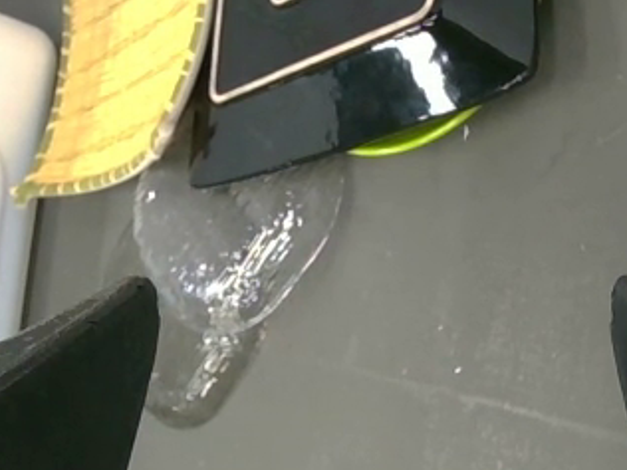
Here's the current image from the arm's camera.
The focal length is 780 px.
Pixel [622, 217] is at a depth of 293 mm.
The distance between the lens and pixel [389, 357] is 370 mm.
Looking through the camera, pixel [610, 177] is about 298 mm away.
Measured point to point, pixel [610, 177] and pixel [159, 453] are 323 mm apart.
Along the optical axis, pixel [159, 453] is offset behind pixel [526, 270] by 169 mm.
